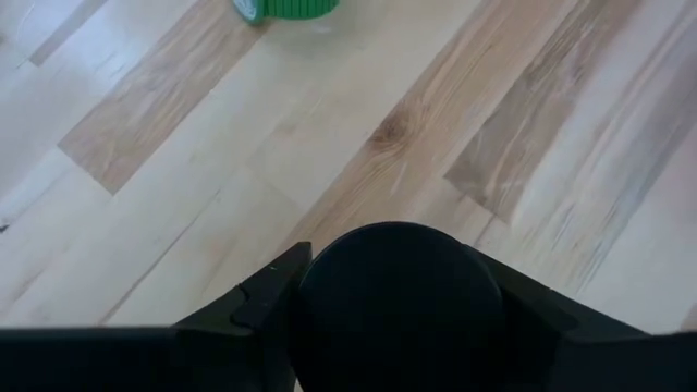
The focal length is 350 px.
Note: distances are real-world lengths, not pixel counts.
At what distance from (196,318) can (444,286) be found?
0.049m

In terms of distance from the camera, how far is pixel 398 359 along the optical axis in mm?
72

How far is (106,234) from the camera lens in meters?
0.184

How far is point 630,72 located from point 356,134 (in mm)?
156

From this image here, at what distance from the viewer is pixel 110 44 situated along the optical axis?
206 mm

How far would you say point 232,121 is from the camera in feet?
0.638

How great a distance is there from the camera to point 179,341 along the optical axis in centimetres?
3.8

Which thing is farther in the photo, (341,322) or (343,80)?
(343,80)

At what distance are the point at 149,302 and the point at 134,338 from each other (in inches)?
6.52

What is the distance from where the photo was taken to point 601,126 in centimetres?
18.8

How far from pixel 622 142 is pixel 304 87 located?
174 mm

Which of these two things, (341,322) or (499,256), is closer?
(341,322)

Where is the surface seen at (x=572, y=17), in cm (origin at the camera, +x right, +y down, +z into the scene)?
(12.8, -10.3, 20.2)

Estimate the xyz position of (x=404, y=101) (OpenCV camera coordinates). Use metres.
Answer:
(0.030, -0.052, 0.194)

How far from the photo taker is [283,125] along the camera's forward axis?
0.193 metres

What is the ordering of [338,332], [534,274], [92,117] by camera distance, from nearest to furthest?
[338,332] → [534,274] → [92,117]

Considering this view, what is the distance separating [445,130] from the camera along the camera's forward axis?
0.190m
